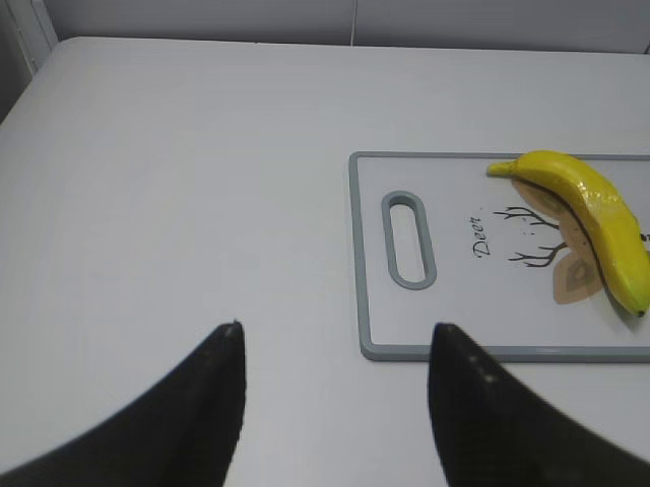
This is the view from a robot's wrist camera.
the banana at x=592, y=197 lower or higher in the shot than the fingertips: higher
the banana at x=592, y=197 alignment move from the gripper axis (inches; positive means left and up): -9.0, -2.2
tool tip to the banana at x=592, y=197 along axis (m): 0.323
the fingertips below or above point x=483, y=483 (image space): above
